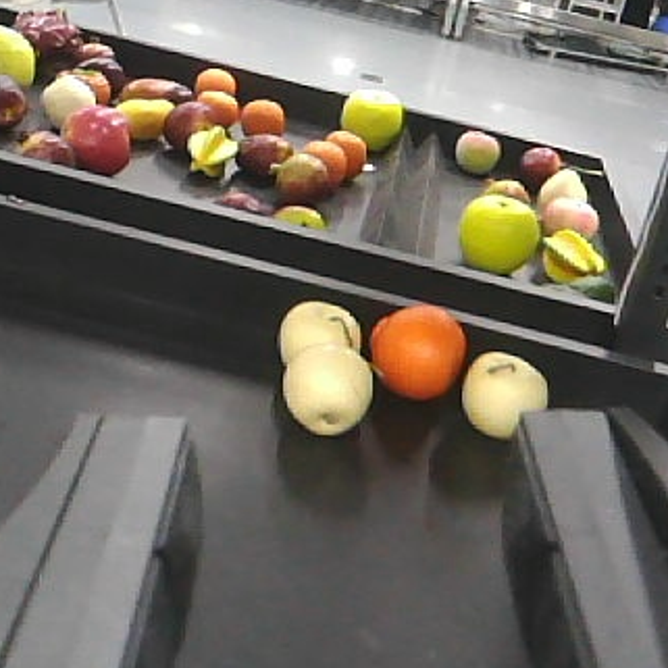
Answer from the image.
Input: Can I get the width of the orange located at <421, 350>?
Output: 9.4 centimetres
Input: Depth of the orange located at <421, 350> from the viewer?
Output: 98.6 centimetres
